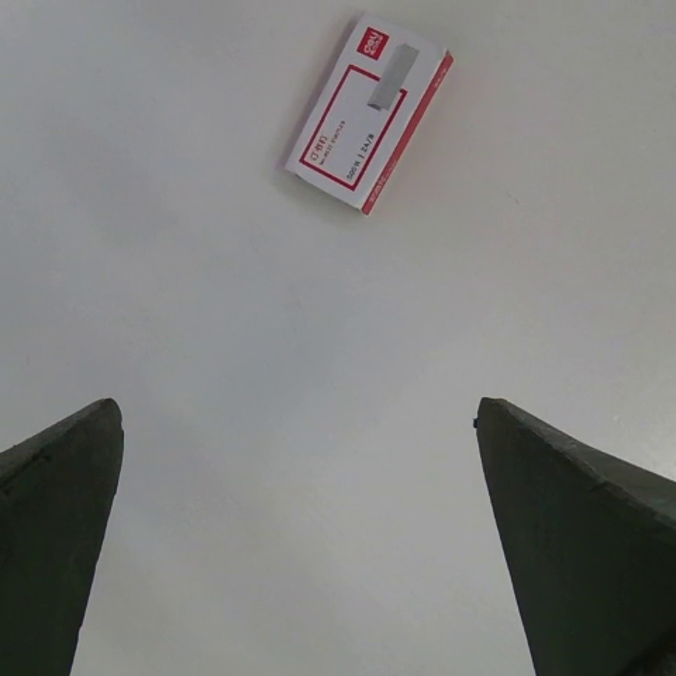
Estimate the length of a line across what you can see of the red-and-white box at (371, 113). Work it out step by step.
Actual size ~ 4.3 cm
Endpoints: (321, 86), (412, 135)
Size in pixels = sqrt((412 - 321)**2 + (135 - 86)**2) = 103 px
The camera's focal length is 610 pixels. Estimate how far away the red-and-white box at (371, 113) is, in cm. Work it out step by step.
Depth = focal length * actual size / size in pixels = 610 * 4.3 / 103 = 25.5 cm
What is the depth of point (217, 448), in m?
0.28
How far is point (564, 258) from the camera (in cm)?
23.2
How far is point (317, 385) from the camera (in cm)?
26.6
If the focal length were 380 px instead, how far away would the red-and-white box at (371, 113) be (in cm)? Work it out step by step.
Depth = focal length * actual size / size in pixels = 380 * 4.3 / 103 = 15.9 cm
